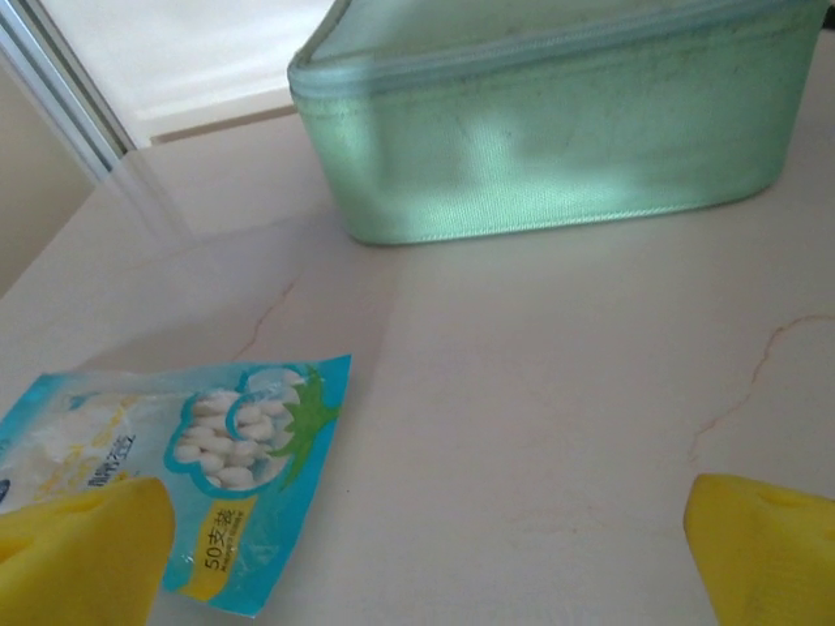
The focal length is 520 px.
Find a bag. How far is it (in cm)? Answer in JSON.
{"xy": [462, 118], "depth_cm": 20.7}
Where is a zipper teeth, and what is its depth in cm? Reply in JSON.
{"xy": [360, 78], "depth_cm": 20.7}
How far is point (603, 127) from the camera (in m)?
0.206
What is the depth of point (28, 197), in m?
0.390
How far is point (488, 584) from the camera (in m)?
0.143
